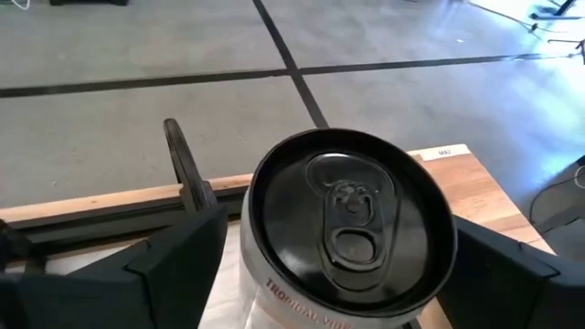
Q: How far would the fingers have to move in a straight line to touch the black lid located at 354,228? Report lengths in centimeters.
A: 3.4 cm
